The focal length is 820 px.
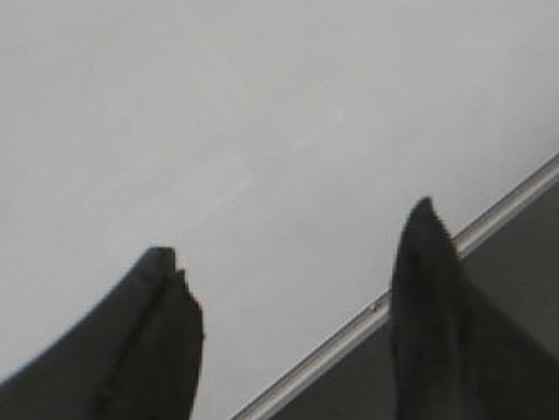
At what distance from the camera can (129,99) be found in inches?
14.33

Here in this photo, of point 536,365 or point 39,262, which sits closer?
point 536,365

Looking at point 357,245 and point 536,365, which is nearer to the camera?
point 536,365

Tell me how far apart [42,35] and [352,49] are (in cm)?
15.5

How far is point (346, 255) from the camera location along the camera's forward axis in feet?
1.518

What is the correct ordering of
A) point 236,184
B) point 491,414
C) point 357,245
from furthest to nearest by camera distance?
point 357,245
point 236,184
point 491,414

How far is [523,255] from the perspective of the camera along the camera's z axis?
1195mm

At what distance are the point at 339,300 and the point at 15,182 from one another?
20.0 centimetres

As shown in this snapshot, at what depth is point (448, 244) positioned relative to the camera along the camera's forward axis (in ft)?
0.389

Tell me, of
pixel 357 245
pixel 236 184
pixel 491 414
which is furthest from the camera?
pixel 357 245

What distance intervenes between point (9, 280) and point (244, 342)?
0.135 m

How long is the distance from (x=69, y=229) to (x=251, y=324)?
0.121 m

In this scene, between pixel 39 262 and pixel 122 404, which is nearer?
pixel 122 404

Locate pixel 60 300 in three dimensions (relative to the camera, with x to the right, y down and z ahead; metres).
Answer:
(-0.101, 0.042, 0.391)

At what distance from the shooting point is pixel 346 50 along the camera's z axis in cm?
40.7

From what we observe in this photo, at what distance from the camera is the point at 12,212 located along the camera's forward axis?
0.361 m

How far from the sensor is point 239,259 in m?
0.429

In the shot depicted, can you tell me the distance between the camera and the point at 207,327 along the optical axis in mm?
437

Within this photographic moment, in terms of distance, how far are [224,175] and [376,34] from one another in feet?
0.348

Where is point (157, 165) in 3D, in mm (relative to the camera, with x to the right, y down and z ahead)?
(-57, -21, 385)

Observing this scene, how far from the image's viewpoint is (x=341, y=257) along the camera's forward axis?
18.19 inches

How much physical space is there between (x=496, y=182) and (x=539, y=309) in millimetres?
725

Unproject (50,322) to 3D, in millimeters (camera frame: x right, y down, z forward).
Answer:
(-106, 52, 393)
